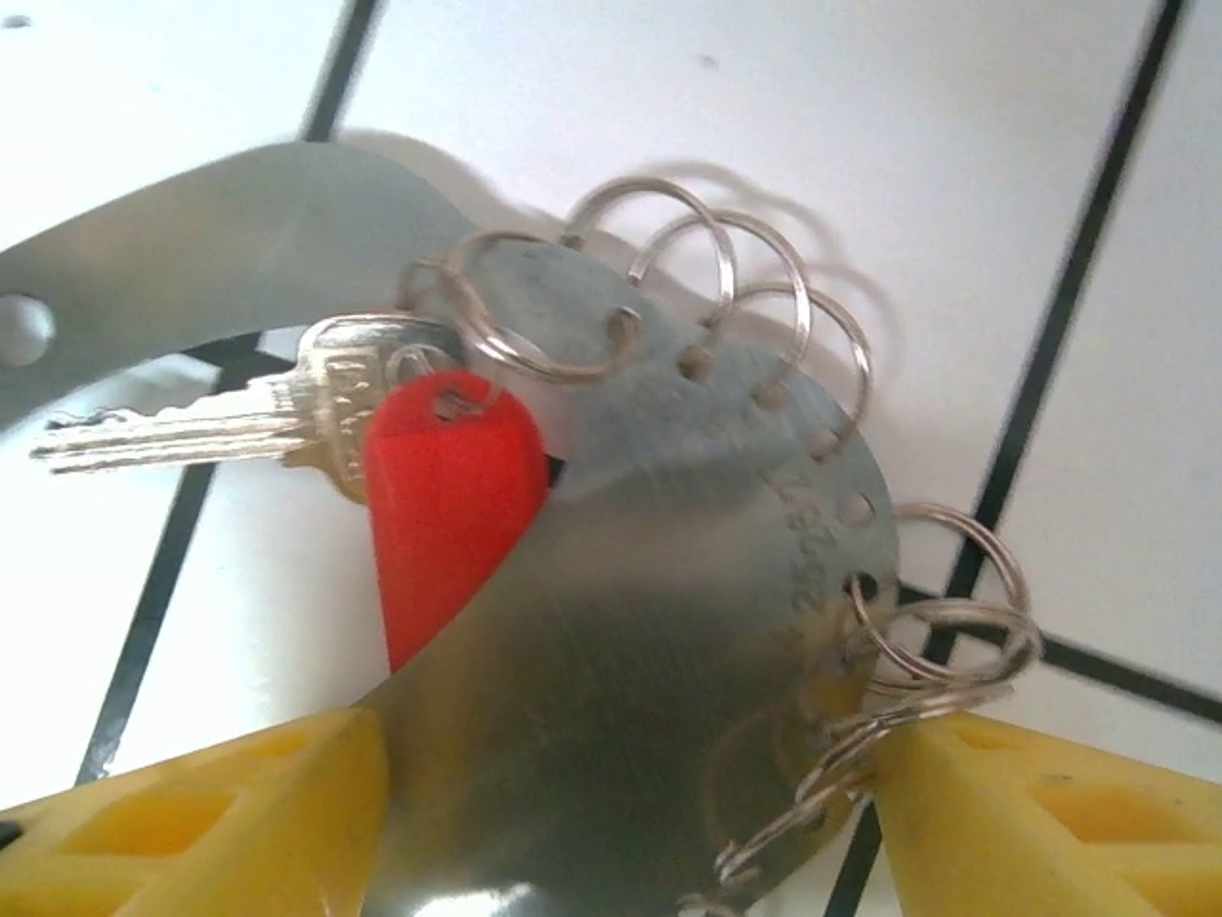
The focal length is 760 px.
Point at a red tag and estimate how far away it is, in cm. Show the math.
Position in the image: (455, 488)
Edges: (373, 528), (541, 506)
Apparent span = √((541 − 373)² + (528 − 506)²) = 169 px
Actual span ≈ 2.1 cm
Depth = focal length × actual span ÷ apparent span = 760 × 2.1 ÷ 169 = 9.4 cm
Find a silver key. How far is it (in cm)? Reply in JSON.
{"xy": [302, 415], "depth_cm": 9.5}
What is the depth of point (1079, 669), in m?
0.10
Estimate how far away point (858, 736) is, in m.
0.09
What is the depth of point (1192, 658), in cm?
9.9
